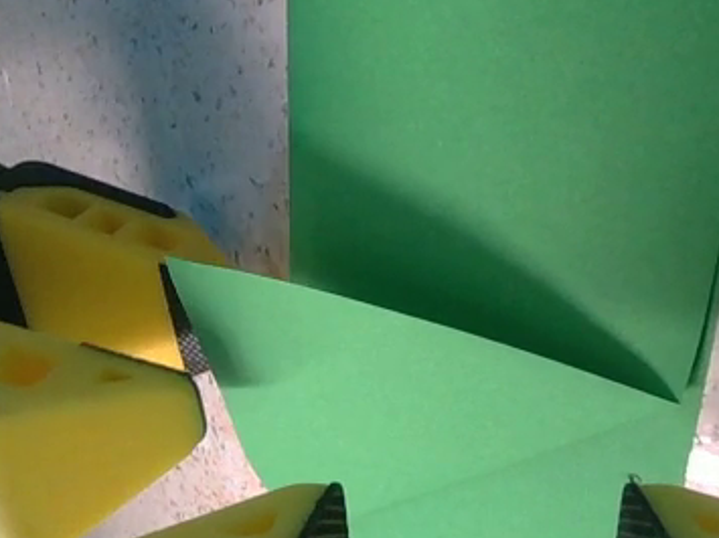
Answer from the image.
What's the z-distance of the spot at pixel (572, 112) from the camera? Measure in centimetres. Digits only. 10.6
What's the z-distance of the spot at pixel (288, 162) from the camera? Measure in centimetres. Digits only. 17.6
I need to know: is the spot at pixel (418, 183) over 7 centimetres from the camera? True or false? True.
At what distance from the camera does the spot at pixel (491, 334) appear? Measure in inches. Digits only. 5.2
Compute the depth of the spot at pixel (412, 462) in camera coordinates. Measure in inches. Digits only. 6.2
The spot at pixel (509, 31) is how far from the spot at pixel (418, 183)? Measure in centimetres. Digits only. 3.5
